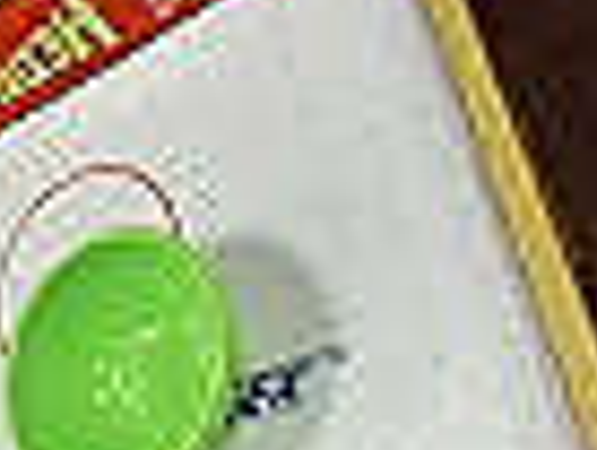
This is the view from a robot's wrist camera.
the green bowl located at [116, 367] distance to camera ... 335 millimeters
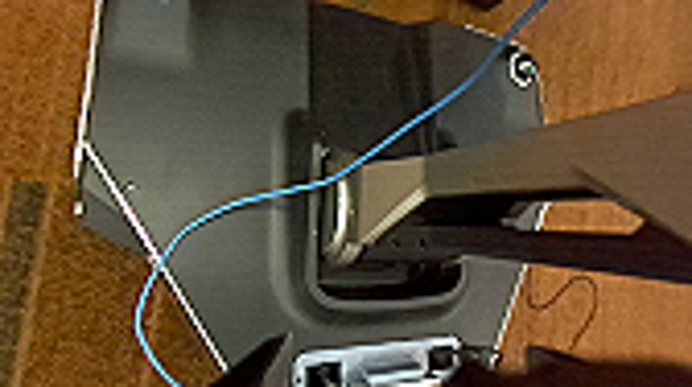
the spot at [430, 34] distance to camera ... 551 millimeters
